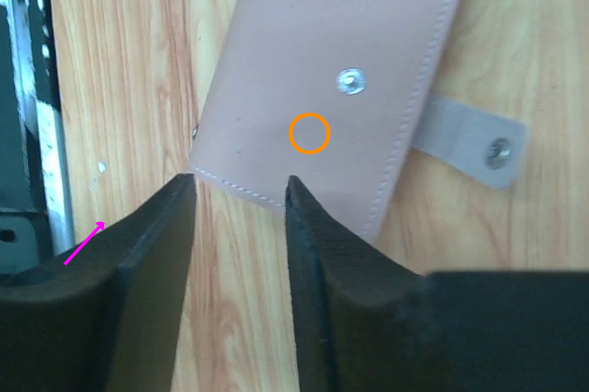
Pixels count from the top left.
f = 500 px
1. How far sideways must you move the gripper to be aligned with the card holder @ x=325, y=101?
Looks like 1.2 inches right.
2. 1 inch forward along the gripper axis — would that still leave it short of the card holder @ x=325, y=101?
yes
